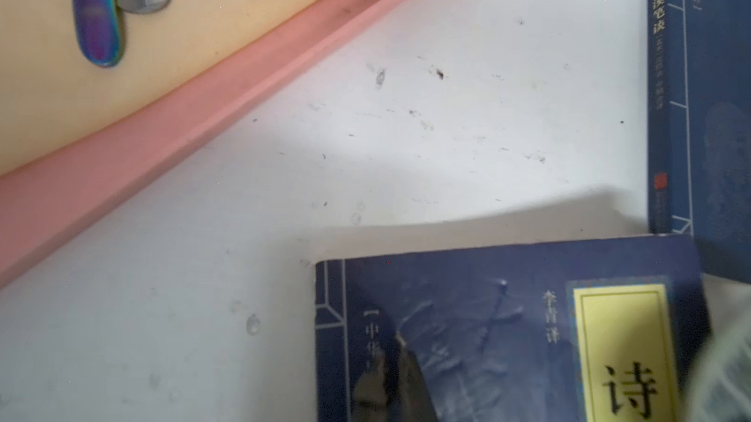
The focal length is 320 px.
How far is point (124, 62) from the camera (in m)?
0.099
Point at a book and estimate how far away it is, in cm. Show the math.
Pixel: (553, 337)
Endpoints: (316, 357), (694, 355)
Size in the image = sqrt((694 - 316)^2 + (357 - 355)^2) = 378 px
True size ≈ 11.3 cm
Depth = focal length * true size / size in the image = 320 * 11.3 / 378 = 9.6 cm
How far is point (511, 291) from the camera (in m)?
0.094
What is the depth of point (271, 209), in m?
0.103
